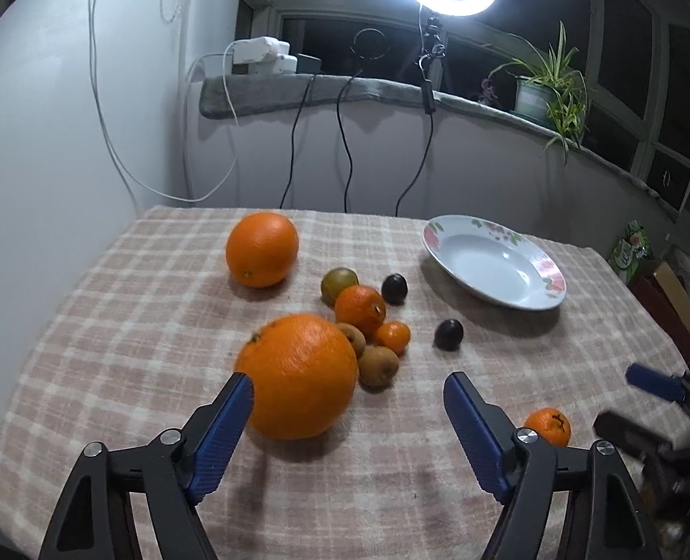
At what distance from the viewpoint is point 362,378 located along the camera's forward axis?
0.189 metres

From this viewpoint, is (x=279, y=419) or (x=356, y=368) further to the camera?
(x=356, y=368)

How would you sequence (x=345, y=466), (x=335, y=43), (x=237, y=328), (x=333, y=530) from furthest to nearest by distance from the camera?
(x=335, y=43), (x=237, y=328), (x=345, y=466), (x=333, y=530)

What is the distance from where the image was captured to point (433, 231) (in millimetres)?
336

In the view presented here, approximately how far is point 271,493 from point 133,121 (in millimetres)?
483

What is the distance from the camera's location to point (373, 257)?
32.7 centimetres

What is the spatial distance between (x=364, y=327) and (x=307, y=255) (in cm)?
12.8

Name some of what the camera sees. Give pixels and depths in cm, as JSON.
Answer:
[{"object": "table", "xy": [113, 314], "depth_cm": 21.5}, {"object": "big orange", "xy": [302, 374], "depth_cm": 13.4}]

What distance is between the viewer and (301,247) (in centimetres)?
32.7

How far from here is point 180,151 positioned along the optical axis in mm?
487

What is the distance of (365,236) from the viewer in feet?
1.201

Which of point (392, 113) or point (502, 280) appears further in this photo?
point (392, 113)

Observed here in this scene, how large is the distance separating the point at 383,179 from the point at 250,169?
266 millimetres

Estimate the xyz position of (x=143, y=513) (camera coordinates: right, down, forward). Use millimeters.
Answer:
(-114, 127, 96)

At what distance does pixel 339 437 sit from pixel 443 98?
55.7 cm

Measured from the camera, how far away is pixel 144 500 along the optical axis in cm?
10.3

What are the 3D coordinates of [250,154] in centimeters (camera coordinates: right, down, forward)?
(-18.3, -24.6, 52.3)

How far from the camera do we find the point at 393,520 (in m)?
0.119
